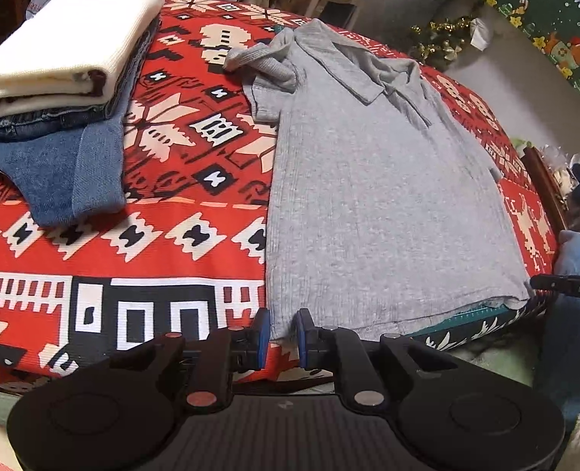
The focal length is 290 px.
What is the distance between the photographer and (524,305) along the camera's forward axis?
0.27m

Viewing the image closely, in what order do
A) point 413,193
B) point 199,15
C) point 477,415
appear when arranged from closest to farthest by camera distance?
point 477,415 < point 413,193 < point 199,15

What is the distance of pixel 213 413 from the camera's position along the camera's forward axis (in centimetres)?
5.3

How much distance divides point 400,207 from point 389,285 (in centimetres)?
8.1

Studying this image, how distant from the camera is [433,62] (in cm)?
132.7

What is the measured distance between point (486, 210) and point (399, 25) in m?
1.76

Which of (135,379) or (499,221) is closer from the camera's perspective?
(135,379)

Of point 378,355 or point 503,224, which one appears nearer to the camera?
point 378,355

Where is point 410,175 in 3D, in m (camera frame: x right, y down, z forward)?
(0.127, -0.064, 0.276)

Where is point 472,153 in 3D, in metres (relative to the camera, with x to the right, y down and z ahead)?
(0.286, -0.132, 0.367)

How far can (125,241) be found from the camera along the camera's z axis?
15.6 cm

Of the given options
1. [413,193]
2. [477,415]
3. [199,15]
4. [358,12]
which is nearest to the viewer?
[477,415]

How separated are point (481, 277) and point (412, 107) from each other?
0.24 metres

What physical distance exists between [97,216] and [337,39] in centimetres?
36.2

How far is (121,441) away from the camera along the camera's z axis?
0.04 m

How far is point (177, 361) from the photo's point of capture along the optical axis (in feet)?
0.25

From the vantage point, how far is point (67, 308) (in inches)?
4.90

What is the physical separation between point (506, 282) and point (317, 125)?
0.28 metres

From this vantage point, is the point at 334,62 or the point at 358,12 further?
the point at 358,12

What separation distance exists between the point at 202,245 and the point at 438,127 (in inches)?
14.33

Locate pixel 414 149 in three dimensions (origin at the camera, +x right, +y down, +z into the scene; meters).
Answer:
(0.147, -0.103, 0.303)

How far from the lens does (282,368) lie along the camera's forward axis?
0.521ft

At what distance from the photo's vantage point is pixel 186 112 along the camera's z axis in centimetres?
21.6
